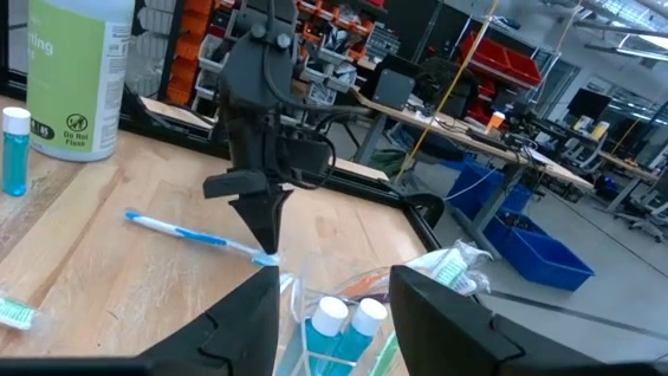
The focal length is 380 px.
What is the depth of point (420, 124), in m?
2.149
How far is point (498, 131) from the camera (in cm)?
274.4
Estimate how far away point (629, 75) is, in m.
4.679
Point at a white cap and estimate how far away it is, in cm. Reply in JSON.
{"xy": [331, 313], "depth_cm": 27.4}
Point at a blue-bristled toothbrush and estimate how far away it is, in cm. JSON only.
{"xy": [155, 225], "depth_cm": 44.3}
